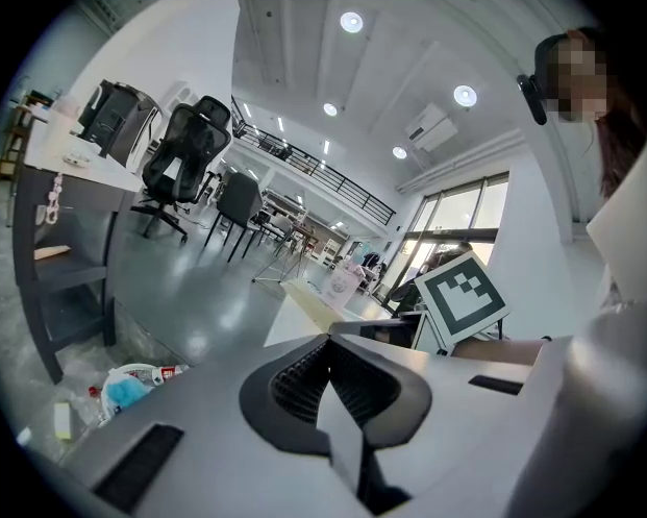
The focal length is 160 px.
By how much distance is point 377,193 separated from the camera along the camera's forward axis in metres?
6.046

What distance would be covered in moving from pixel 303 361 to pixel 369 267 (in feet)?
16.912

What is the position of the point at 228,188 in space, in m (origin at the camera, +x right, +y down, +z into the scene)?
(-0.858, -0.637, 1.230)

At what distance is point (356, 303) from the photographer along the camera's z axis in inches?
115.85

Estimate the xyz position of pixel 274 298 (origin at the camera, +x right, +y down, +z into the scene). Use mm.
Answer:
(-432, 350, 1340)

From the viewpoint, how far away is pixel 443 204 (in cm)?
399.0

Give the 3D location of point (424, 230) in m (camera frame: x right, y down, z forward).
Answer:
(3.033, -0.842, 4.201)

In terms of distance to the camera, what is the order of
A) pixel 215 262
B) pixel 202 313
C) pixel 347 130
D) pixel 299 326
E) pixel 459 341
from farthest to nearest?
pixel 347 130, pixel 215 262, pixel 202 313, pixel 299 326, pixel 459 341

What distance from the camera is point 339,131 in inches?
204.36

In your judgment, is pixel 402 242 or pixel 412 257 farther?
pixel 402 242

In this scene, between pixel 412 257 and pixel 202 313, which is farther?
pixel 412 257

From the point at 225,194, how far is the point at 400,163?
6.321 m

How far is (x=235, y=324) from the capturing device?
79.5cm

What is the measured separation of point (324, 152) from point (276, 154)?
209.2 centimetres

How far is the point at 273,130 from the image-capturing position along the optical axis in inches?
237.32

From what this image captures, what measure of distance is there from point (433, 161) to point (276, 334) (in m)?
6.426

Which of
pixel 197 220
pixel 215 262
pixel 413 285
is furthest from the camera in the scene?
pixel 197 220

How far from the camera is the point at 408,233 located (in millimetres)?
4965

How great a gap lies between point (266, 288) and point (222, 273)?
419mm

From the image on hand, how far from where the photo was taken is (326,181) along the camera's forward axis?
19.106 feet

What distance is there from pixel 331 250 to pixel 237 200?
6278 millimetres

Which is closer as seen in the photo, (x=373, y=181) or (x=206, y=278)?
(x=206, y=278)

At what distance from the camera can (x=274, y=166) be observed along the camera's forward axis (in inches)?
205.77
